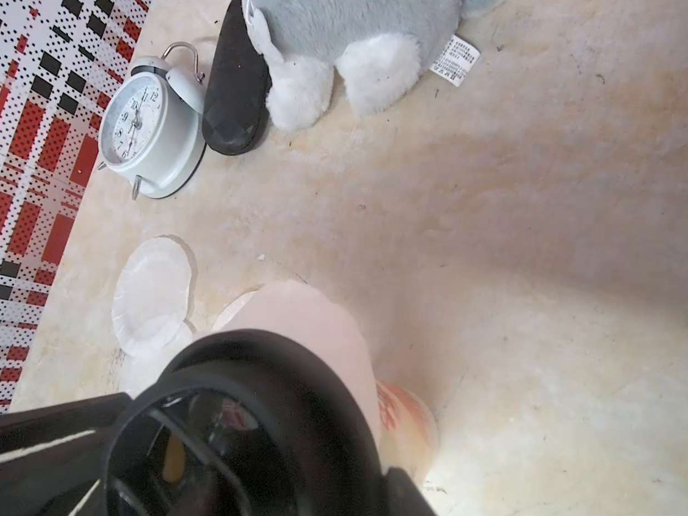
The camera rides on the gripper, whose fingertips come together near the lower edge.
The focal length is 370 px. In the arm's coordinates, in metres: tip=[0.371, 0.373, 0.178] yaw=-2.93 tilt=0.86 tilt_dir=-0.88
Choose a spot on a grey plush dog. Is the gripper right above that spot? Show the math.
Grey plush dog: pixel (361, 21)
Spot straight below the gripper: (299, 504)
Offset right in the image ≈ -0.005 m (measured in the arm's xy plane; from this camera angle, the point appears right of the landing spot)
Offset up in the image ≈ 0.252 m
Image right, in the arm's axes = (cos(yaw), sin(yaw)) = (cos(-2.93), sin(-2.93)) = (-0.978, -0.210)
Image up, in the arm's axes = (-sin(yaw), cos(yaw)) = (0.210, -0.978)
Move = offset right · image right + offset up · image up = -0.005 · (-0.978, -0.210) + 0.252 · (0.210, -0.978) = (0.058, -0.245) m
Target = tip + move = (0.371, 0.373) + (0.058, -0.245) = (0.429, 0.128) m
Length of the move = √(0.058² + (-0.245)²) = 0.252 m
Lined up (within 0.02 m)? 0.252 ≥ 0.02, so no
